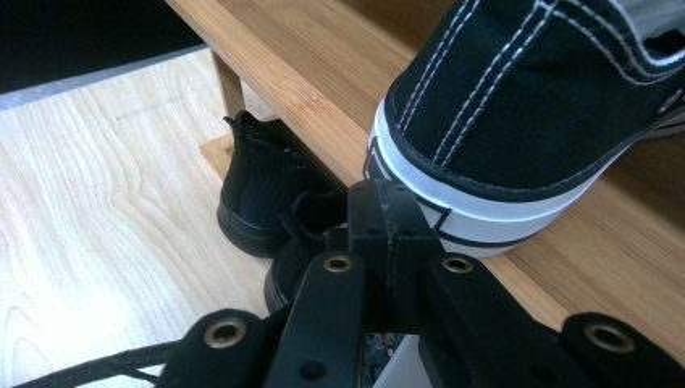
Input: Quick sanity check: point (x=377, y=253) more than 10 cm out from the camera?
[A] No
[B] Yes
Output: [A] No
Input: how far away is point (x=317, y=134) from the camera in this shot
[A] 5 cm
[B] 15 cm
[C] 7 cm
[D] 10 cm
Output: [B] 15 cm
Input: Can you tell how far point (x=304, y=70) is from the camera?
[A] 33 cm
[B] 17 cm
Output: [B] 17 cm
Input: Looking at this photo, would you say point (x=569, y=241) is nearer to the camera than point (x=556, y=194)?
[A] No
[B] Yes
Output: [A] No
